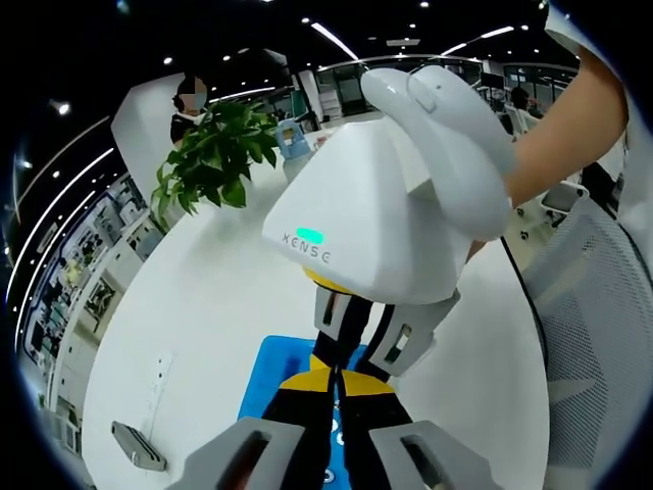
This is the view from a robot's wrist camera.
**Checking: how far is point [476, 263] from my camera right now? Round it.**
27 cm

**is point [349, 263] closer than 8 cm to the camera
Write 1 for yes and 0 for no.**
1

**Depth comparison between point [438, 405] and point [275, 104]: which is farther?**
point [275, 104]

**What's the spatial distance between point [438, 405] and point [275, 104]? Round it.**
628 cm

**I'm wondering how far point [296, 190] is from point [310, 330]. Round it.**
24 cm

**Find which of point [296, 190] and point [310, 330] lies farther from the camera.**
point [310, 330]

